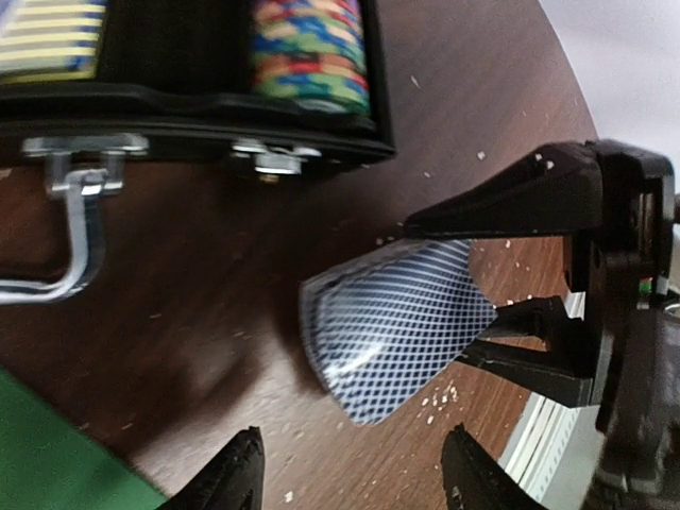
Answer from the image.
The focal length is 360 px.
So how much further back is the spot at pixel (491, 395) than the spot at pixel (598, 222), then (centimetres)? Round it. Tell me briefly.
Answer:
Just about 13 centimetres.
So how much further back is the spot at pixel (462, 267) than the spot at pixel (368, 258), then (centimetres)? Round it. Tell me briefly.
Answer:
Just about 3 centimetres.
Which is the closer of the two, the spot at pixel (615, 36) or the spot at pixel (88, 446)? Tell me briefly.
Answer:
The spot at pixel (88, 446), I think.
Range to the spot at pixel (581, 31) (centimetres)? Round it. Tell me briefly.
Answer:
I'd estimate 36 centimetres.
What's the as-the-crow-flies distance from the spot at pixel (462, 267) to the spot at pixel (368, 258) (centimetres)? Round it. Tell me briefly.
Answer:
Best guess: 5 centimetres.
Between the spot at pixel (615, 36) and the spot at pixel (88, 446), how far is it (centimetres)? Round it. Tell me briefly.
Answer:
roughly 65 centimetres
